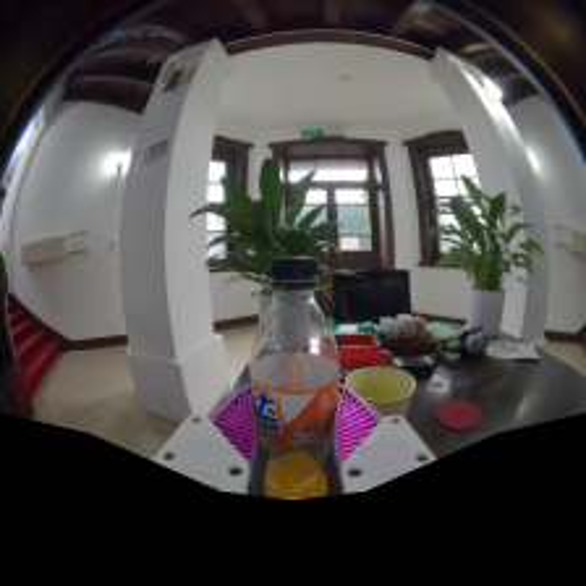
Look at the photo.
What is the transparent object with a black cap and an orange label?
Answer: It is a plastic drink bottle.
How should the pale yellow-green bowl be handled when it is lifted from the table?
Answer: It should be gripped gently by its rim or sides and kept level so that any contents do not spill.
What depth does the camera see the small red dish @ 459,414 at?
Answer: 25.4 centimeters
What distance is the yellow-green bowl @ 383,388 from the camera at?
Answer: 29.1 centimeters
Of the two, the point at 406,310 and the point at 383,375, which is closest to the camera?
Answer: The point at 383,375
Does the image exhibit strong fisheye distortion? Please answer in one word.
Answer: Yes
